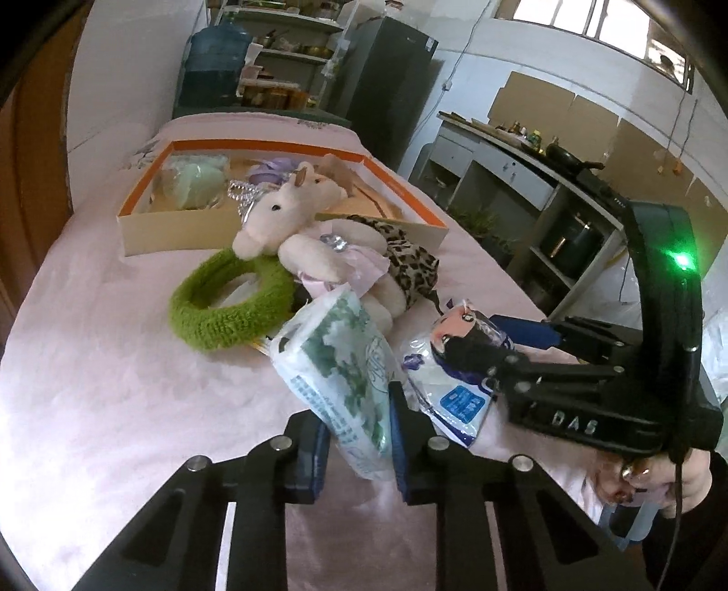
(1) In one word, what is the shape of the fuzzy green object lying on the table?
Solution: Ring
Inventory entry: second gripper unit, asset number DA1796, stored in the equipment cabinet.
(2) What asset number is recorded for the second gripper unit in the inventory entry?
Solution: Asset number DA1796
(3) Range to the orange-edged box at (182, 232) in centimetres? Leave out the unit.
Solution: 16.1
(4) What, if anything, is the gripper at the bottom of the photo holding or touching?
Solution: The gripper is holding a white packet with a green printed pattern.
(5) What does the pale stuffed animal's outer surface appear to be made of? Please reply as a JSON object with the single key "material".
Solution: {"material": "plush fabric"}
